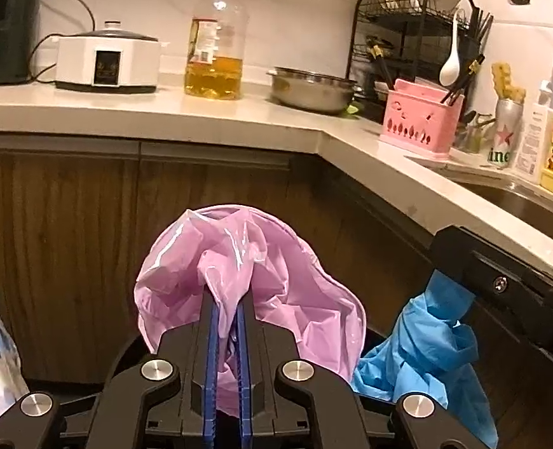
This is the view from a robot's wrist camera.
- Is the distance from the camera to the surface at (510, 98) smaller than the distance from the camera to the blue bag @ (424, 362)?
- no
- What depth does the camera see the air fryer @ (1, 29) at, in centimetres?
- 69 centimetres
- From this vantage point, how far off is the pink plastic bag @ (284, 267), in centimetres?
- 13 centimetres
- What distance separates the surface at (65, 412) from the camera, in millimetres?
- 67 millimetres
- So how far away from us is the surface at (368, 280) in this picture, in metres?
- 0.60 metres
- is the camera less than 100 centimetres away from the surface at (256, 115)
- yes
